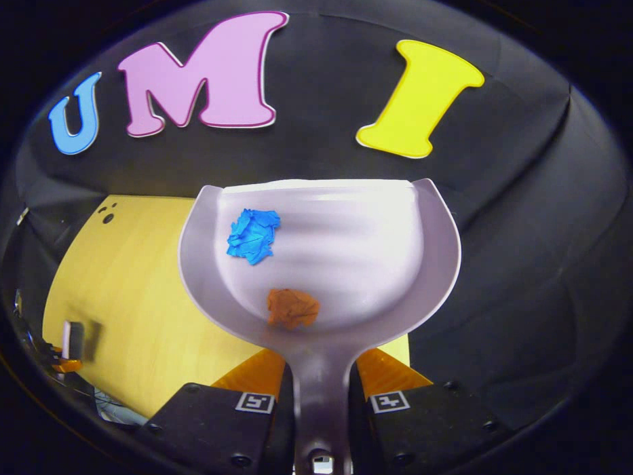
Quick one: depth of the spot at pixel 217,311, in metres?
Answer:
I'd say 0.129 metres.
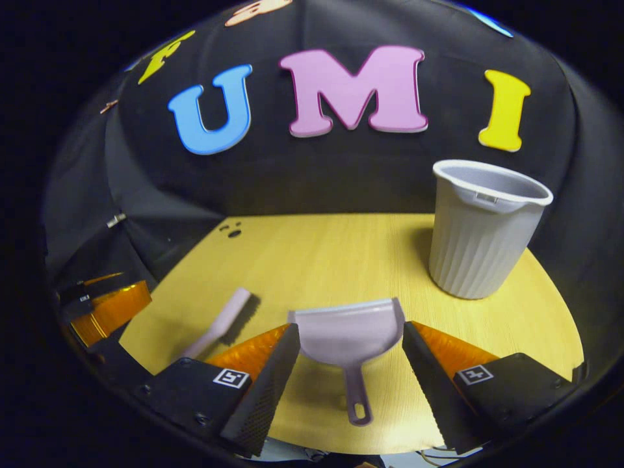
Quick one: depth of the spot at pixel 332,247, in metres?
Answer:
I'd say 0.424 metres.
